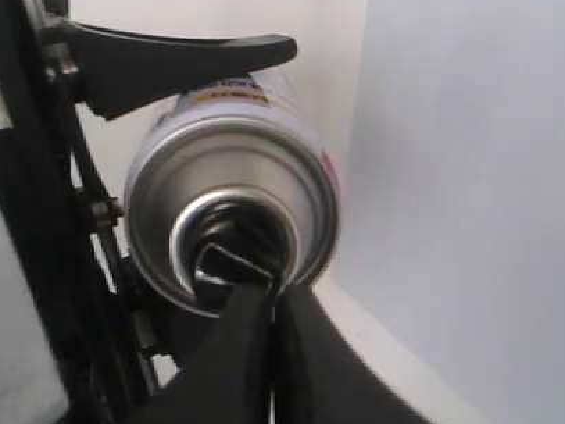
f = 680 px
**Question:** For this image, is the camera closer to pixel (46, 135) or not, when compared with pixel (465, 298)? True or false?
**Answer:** true

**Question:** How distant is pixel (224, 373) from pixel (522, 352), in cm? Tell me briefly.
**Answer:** Estimated: 20.3 cm.

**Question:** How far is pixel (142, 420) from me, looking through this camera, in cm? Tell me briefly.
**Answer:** It's 7.4 cm away.

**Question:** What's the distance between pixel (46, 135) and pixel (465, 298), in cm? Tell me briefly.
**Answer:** Around 17.7 cm, point to point.

